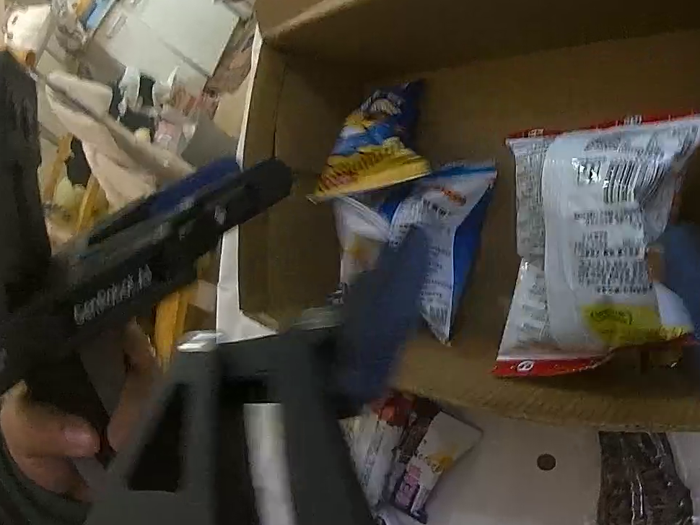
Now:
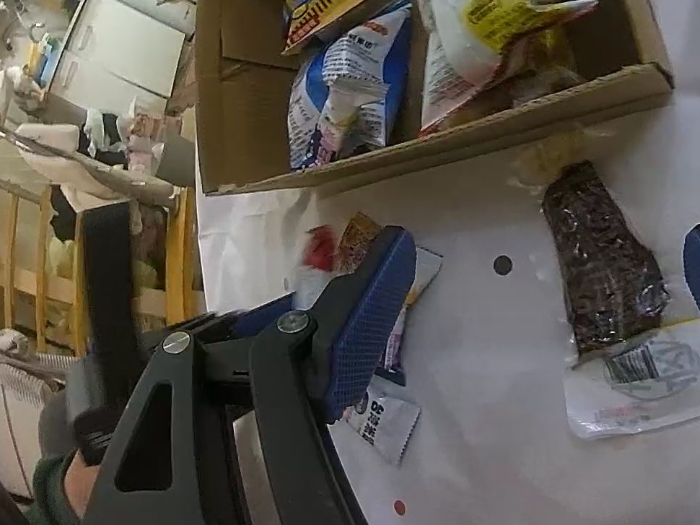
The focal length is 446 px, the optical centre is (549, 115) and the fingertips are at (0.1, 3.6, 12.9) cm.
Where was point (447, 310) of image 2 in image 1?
[481, 482]
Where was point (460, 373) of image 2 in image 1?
out of view
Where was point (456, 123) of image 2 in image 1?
[541, 374]
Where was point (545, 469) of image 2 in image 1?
out of view
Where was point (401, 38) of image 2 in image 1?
[478, 209]
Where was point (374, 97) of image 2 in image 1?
[442, 278]
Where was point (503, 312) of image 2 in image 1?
[534, 499]
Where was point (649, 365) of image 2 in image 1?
out of view
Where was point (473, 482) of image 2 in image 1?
out of view
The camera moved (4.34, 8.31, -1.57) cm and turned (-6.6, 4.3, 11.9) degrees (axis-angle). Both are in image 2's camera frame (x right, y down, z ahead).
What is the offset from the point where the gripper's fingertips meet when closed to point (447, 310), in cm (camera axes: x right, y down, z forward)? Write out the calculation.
In image 1: (481, 482)
Lens distortion: too large to triangulate
Estimated depth ≈ 22.2 cm
Right of the camera ≈ -5.5 cm
Down from the camera ≈ 10.6 cm
Offset = (right, down, depth) − fingertips = (-5.5, 10.6, 22.2) − (0.1, 3.6, 12.9) = (-5.6, 7.0, 9.3) cm
Would closing now pinch that exact spot? no
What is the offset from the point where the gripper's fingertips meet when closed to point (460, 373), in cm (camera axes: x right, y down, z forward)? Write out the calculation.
In image 1: out of view, so can't triangulate
Estimated depth ≈ 20.5 cm
Right of the camera ≈ -4.7 cm
Down from the camera ≈ 13.7 cm
Offset = (right, down, depth) − fingertips = (-4.7, 13.7, 20.5) − (0.1, 3.6, 12.9) = (-4.8, 10.1, 7.6) cm
Would closing now pinch that exact spot? no
